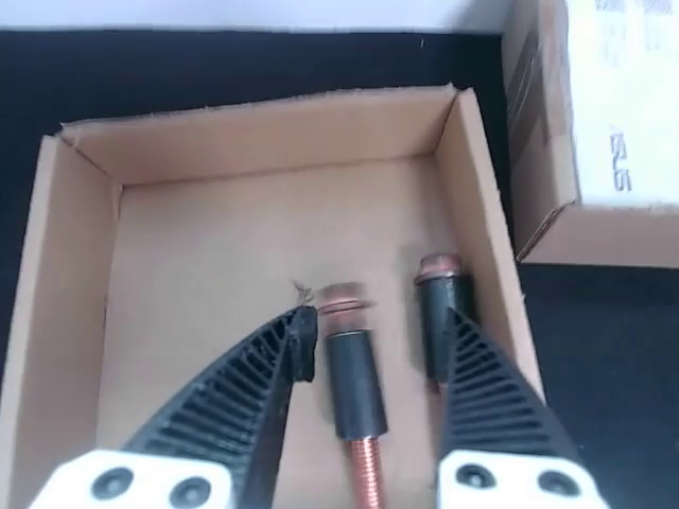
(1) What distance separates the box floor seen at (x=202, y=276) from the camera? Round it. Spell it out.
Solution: eight inches
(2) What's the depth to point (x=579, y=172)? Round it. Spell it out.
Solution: six inches
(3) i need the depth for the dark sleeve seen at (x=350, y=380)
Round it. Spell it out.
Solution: seven inches
